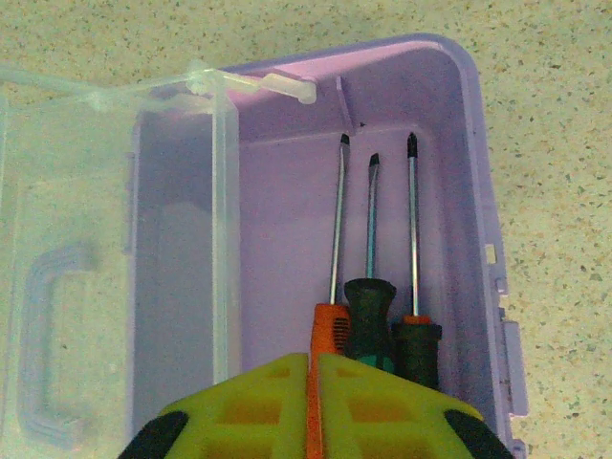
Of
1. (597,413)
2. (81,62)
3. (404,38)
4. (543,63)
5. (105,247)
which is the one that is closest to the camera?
(404,38)

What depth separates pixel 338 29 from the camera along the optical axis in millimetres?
240

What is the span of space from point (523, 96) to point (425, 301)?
0.128 m

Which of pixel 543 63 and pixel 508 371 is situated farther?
pixel 543 63

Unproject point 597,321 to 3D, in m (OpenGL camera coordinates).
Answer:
(0.146, -0.044, -0.186)

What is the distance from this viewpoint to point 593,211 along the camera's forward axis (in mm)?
193

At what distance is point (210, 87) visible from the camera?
14.9 centimetres

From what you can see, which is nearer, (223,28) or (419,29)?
(419,29)

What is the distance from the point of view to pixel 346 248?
21.7 cm

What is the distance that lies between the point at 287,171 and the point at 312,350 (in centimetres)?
10.6

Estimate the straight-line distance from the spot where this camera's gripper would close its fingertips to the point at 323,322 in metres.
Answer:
0.102

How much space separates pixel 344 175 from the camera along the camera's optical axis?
0.220 m

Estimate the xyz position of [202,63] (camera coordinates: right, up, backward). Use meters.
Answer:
(-0.073, 0.117, -0.257)

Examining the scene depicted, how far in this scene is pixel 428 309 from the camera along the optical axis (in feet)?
0.662

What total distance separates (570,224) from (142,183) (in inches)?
8.50

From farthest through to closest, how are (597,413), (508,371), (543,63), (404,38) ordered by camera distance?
1. (543,63)
2. (597,413)
3. (404,38)
4. (508,371)

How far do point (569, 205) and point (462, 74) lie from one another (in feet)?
0.335

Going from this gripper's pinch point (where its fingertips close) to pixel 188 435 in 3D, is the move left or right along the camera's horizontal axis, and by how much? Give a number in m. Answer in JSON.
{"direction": "left", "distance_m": 0.020}

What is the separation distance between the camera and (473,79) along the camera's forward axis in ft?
0.488

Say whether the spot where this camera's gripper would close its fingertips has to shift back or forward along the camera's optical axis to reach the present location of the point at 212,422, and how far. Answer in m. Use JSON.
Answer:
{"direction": "back", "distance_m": 0.032}

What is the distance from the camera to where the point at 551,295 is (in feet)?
0.630

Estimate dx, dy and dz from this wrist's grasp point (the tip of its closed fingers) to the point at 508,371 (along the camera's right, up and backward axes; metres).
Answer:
(0.069, -0.014, -0.036)

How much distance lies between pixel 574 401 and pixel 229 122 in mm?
210

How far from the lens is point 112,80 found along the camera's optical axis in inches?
10.86

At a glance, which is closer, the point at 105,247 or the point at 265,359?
the point at 265,359

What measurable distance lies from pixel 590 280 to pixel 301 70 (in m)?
0.178

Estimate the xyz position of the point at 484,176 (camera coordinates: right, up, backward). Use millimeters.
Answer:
(69, 22, -144)
